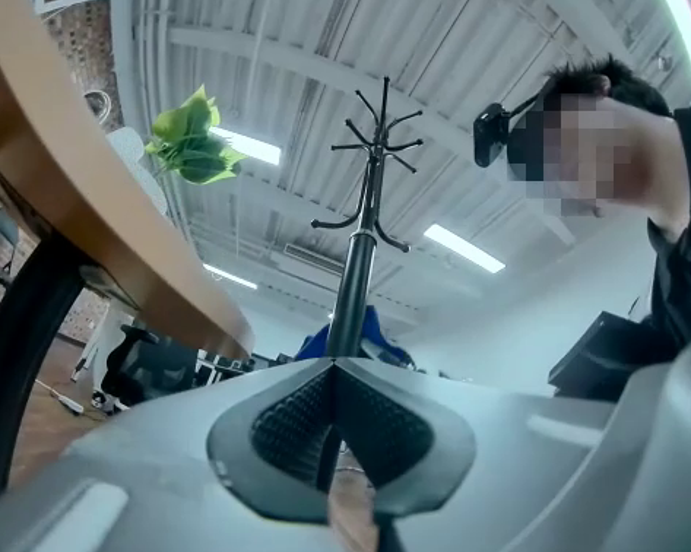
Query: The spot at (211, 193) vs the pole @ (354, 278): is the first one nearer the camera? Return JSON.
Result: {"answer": false}
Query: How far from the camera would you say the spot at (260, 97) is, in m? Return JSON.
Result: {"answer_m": 1.753}
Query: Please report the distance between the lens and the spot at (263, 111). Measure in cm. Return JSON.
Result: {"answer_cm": 189.4}
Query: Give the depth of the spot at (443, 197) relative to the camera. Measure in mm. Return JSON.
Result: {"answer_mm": 2472}
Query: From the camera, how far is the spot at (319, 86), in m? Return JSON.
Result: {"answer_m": 1.638}
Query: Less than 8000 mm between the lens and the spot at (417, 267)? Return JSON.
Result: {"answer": true}
